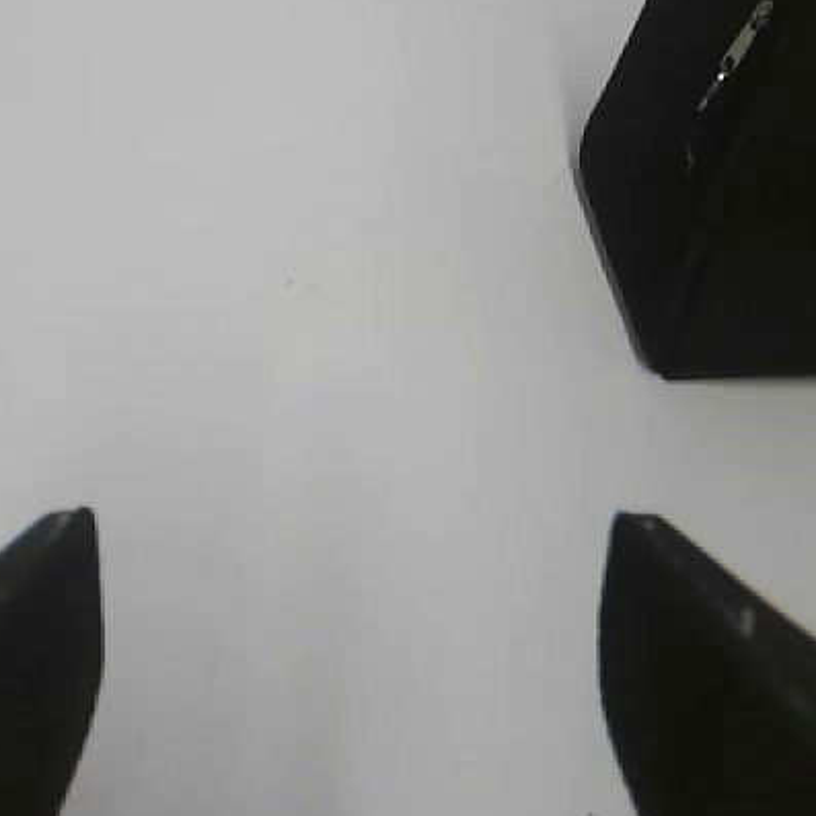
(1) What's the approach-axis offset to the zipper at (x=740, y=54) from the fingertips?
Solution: 27.7 centimeters
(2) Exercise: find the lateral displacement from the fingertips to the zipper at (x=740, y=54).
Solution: 14.5 centimeters right
